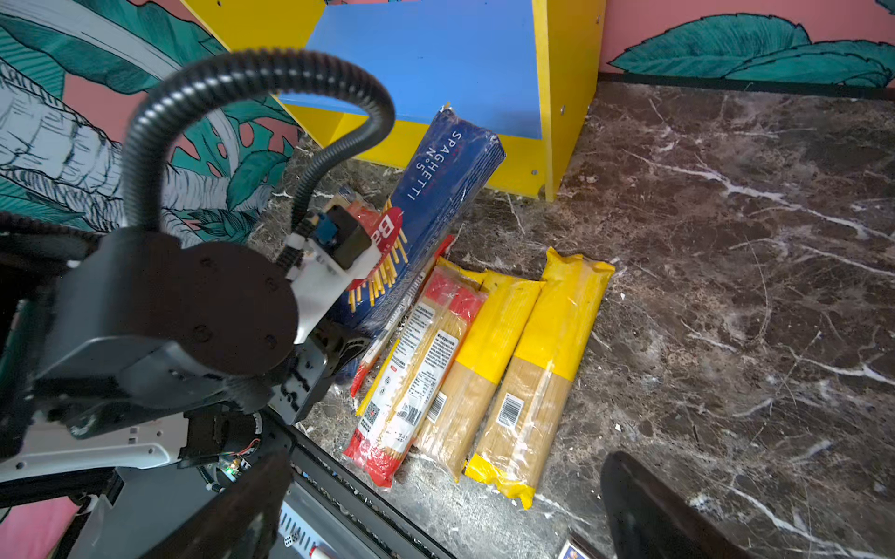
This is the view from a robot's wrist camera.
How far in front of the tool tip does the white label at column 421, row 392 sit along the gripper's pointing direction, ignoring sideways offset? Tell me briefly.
Approx. 26.6 cm.

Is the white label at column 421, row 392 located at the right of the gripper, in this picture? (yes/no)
no

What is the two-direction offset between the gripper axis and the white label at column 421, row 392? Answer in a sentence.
Move the gripper 3.3 cm left and 22.9 cm down.

